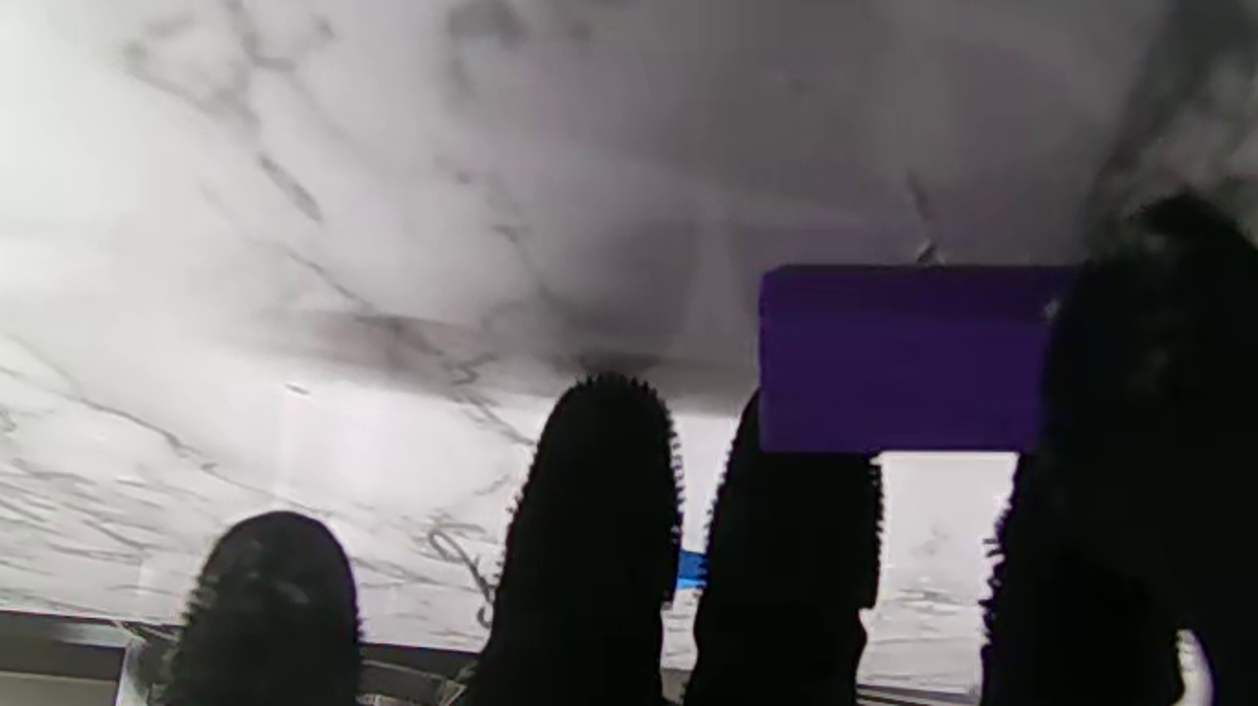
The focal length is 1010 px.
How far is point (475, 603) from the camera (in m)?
0.344
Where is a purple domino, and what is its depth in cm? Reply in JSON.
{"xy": [898, 357], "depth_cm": 9.3}
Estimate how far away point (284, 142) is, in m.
0.082
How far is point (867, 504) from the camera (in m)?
0.117
